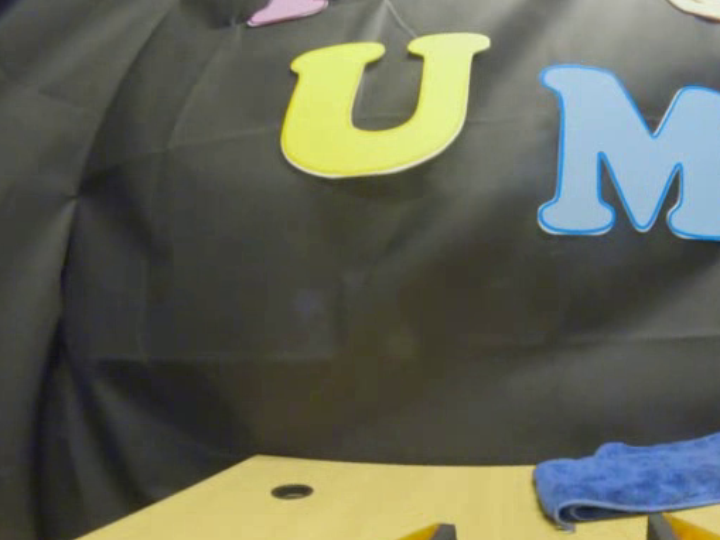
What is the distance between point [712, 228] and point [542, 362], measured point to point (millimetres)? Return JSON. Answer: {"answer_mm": 365}
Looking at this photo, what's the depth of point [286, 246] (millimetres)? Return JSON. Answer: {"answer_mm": 696}
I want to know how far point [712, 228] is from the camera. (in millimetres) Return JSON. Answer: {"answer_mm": 548}
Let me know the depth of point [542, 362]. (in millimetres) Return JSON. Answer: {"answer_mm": 595}
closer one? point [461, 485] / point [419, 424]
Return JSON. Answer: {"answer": "point [461, 485]"}
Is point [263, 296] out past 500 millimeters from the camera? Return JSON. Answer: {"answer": true}
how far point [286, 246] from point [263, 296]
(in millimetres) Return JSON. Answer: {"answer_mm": 89}
